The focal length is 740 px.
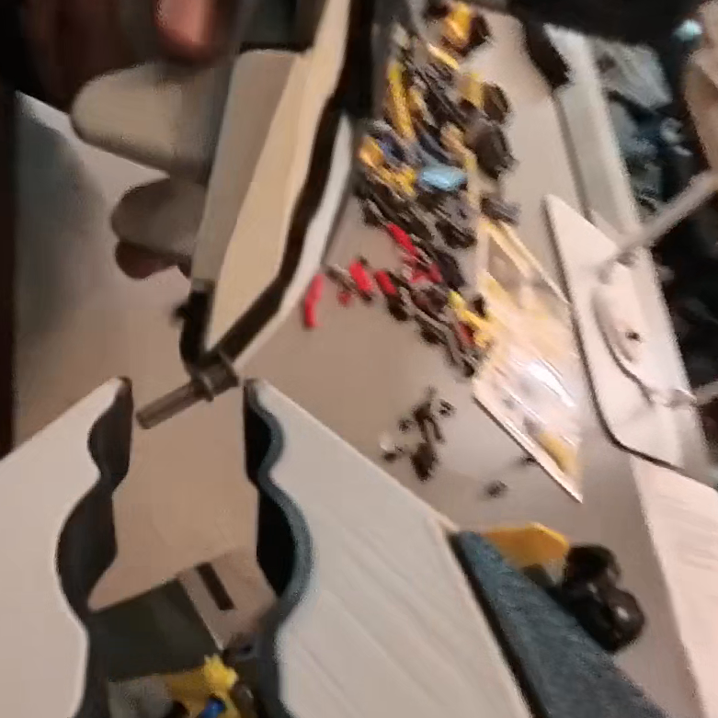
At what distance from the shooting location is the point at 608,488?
0.580 m

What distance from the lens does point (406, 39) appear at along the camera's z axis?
560 mm

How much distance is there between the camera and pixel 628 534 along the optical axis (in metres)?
0.579

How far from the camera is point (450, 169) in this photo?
0.508 metres

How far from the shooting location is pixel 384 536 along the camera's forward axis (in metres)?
0.096

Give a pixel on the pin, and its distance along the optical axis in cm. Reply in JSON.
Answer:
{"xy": [179, 399], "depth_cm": 16.2}

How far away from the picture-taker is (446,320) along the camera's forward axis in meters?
0.460

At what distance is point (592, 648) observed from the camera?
0.083 meters

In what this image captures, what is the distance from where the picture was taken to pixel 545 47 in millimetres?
823
